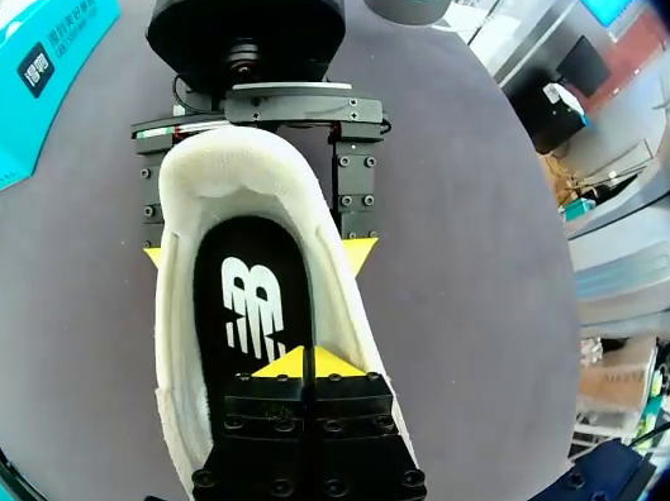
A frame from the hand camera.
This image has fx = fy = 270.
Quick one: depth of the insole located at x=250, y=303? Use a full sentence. Seen from the camera, the insole located at x=250, y=303 lies at a depth of 122 mm.
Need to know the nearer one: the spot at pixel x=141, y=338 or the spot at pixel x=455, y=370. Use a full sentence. When the spot at pixel x=141, y=338 and the spot at pixel x=455, y=370 are compared by distance to the camera, the closer is the spot at pixel x=141, y=338.
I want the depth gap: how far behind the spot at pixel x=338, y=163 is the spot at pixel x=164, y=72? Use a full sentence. The difference in camera distance, the spot at pixel x=164, y=72 minus the spot at pixel x=338, y=163, is 65 mm.
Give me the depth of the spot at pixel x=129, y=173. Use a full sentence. The camera is separated from the spot at pixel x=129, y=173 by 162 mm.
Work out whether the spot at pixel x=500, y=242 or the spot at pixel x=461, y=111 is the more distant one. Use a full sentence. In this photo, of the spot at pixel x=500, y=242 and the spot at pixel x=461, y=111, the more distant one is the spot at pixel x=461, y=111.
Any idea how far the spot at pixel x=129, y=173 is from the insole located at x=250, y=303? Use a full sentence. The spot at pixel x=129, y=173 and the insole located at x=250, y=303 are 156 mm apart.
